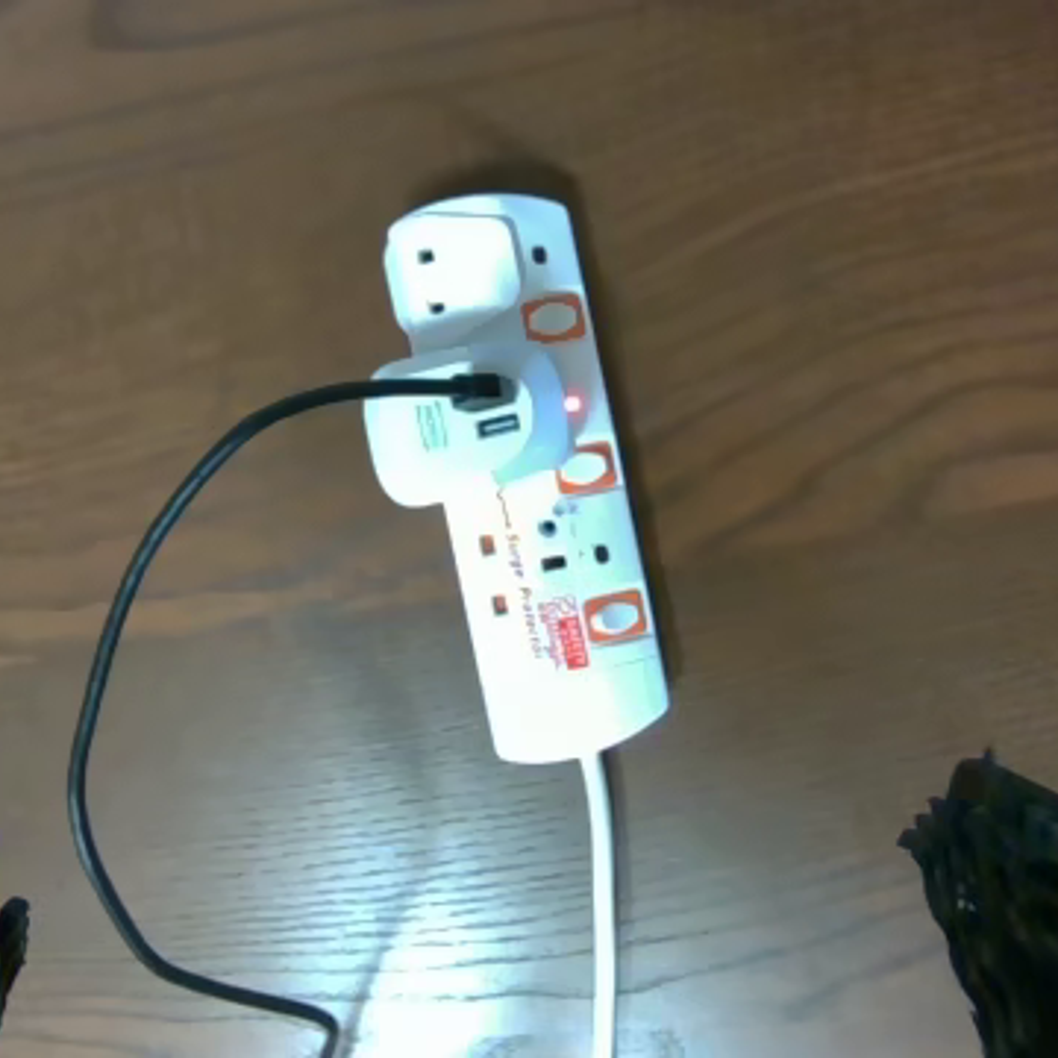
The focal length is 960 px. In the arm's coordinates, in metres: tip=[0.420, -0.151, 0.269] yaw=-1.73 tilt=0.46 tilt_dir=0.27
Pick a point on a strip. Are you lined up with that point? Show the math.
Strip: pixel (551, 574)
Going straight down, the gripper lands at: (566, 614)
Offset right in the image ≈ -0.005 m
Offset up in the image ≈ 0.014 m
Image right, in the arm's axes = (cos(yaw), sin(yaw)) = (cos(-1.73), sin(-1.73)) = (-0.159, -0.987)
Image up, in the arm's axes = (-sin(yaw), cos(yaw)) = (0.987, -0.159)
Move = offset right × image right + offset up × image up = -0.005 × (-0.159, -0.987) + 0.014 × (0.987, -0.159) = (0.015, 0.003) m
New position = tip + move = (0.420, -0.151) + (0.015, 0.003) = (0.435, -0.148) m
Length of the move = √(0.015² + 0.003²) = 0.015 m
Lined up (within 0.02 m)? 0.015 < 0.02, so yes
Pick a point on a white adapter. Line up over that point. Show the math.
White adapter: pixel (442, 436)
Going straight down, the gripper lands at: (566, 614)
Offset right in the image ≈ -0.042 m
Offset up in the image ≈ 0.063 m
Image right, in the arm's axes = (cos(yaw), sin(yaw)) = (cos(-1.73), sin(-1.73)) = (-0.159, -0.987)
Image up, in the arm's axes = (-sin(yaw), cos(yaw)) = (0.987, -0.159)
Move = offset right × image right + offset up × image up = -0.042 × (-0.159, -0.987) + 0.063 × (0.987, -0.159) = (0.069, 0.031) m
New position = tip + move = (0.420, -0.151) + (0.069, 0.031) = (0.489, -0.120) m
Length of the move = √(0.069² + 0.031²) = 0.076 m
Lined up before the move (within 0.02 m)? 0.076 ≥ 0.02, so no
